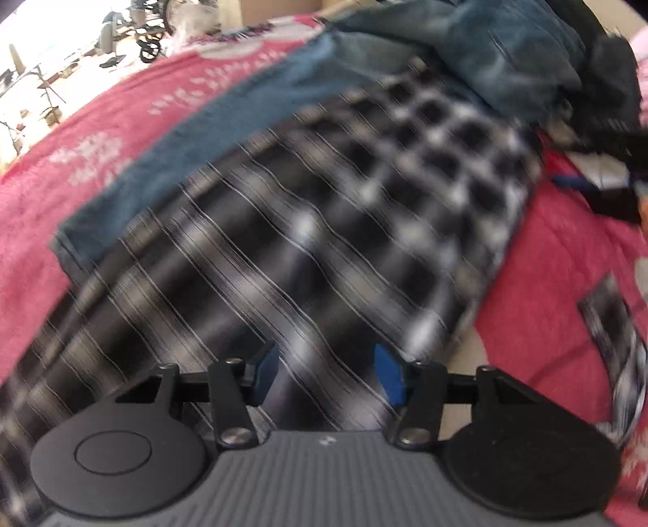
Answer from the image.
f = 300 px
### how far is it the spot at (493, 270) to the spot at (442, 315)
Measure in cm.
~5.9 cm

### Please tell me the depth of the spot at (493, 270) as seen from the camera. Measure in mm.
~195 mm

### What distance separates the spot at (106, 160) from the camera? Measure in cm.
~22.6 cm

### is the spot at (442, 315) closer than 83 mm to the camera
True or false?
false

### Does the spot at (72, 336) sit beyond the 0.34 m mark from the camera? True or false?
false

